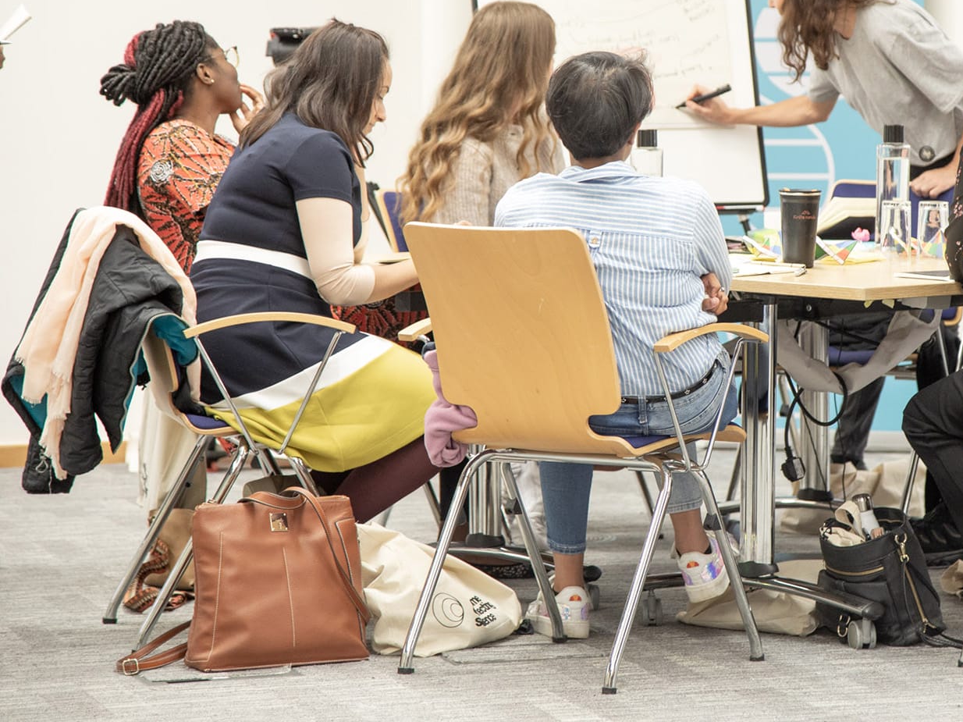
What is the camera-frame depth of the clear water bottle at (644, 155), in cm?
722.7
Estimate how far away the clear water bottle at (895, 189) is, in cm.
706.2
